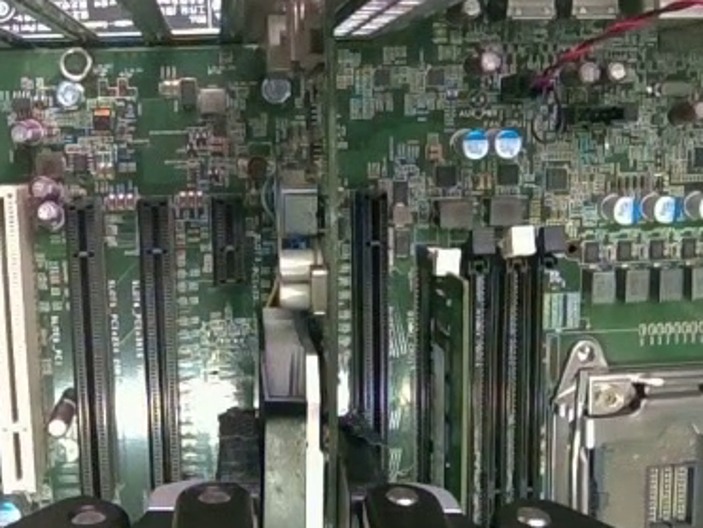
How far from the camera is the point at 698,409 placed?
9.67 inches

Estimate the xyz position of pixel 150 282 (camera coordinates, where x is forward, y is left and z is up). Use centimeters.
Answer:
(21.2, 5.9, -0.6)

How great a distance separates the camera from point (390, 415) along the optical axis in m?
0.231

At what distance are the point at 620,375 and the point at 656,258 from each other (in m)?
0.037

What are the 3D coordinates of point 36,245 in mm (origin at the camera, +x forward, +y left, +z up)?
(204, 90, 5)

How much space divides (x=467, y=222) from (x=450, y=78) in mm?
42

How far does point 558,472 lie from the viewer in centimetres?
24.3

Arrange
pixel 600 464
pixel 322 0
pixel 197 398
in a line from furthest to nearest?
pixel 600 464
pixel 197 398
pixel 322 0

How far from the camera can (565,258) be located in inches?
9.20

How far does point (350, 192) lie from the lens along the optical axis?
0.217 metres

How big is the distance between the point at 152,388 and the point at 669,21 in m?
0.177

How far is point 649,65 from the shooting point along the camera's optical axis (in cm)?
22.7

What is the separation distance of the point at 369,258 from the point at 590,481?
10.0 cm

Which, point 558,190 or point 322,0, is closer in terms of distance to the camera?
point 322,0

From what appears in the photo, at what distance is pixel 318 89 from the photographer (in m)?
0.209

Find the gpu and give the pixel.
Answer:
[297, 369]

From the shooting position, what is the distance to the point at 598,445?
242 millimetres

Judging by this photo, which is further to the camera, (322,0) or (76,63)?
(76,63)
